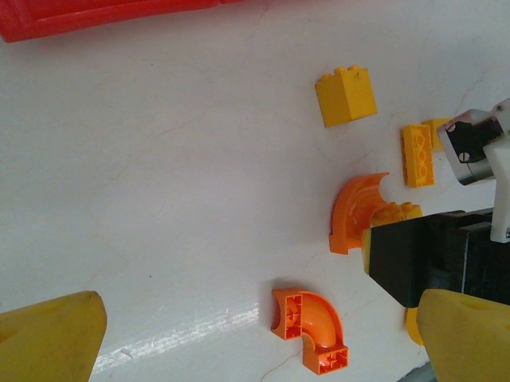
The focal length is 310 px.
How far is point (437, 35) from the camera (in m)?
0.364
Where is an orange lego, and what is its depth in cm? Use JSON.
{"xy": [305, 314], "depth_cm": 23.9}
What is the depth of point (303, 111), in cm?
26.1
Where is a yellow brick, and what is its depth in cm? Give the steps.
Pixel: (344, 91)
Opposite edges: (319, 101), (372, 87)
Size in the image = sqrt((372 - 319)^2 + (101 - 87)^2) = 55 px
True size: about 4.3 cm
Depth = focal length * true size / size in the image = 310 * 4.3 / 55 = 24.2 cm
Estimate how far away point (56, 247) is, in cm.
17.2
